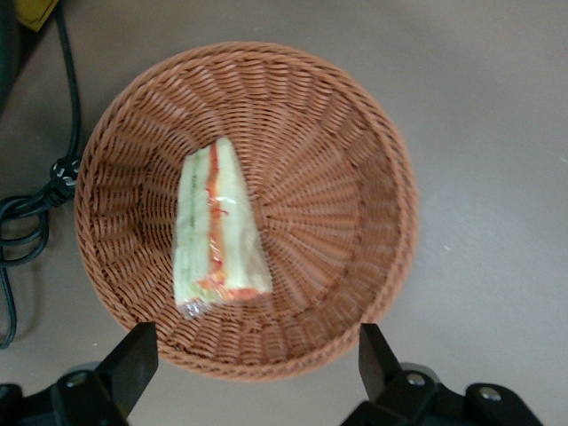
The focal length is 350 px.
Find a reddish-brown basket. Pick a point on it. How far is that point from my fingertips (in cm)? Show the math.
Where the fingertips would meet: at (260, 327), depth ≈ 16.3 cm
Reddish-brown basket: at (322, 153), depth ≈ 32.4 cm
Ahead = object depth - fingertip depth = 32.4 - 16.3 = 16.1 cm
Right of the fingertips ≈ 4.6 cm
Down from the fingertips ≈ -11.3 cm
Total distance = √(ahead² + right² + down²) = √(16.1² + 4.6² + (-11.3)²) = 20.2 cm
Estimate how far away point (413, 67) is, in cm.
32.9
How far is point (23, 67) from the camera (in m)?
0.331
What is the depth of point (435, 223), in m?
0.347
